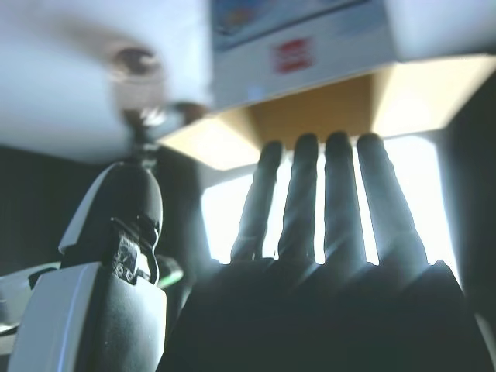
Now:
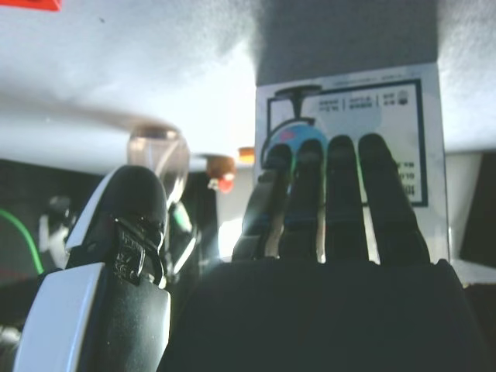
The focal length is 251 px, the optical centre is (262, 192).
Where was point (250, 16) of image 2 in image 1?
out of view
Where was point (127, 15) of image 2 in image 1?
out of view
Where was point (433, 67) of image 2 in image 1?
out of view
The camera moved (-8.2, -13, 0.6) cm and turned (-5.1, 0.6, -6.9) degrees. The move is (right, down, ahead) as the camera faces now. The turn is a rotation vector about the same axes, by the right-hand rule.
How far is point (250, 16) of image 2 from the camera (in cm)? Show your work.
Match in image 1: out of view, so can't triangulate
Estimated depth ≈ 13.9 cm
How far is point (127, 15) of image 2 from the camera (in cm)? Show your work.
Match in image 1: out of view, so can't triangulate
Estimated depth ≈ 14.1 cm
